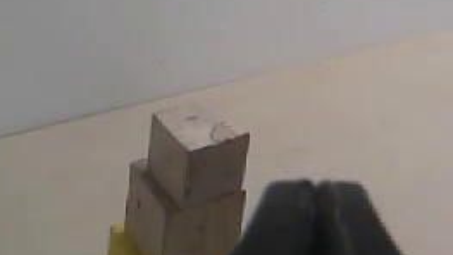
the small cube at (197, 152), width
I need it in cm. 5.3 centimeters
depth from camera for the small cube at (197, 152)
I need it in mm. 439 millimeters
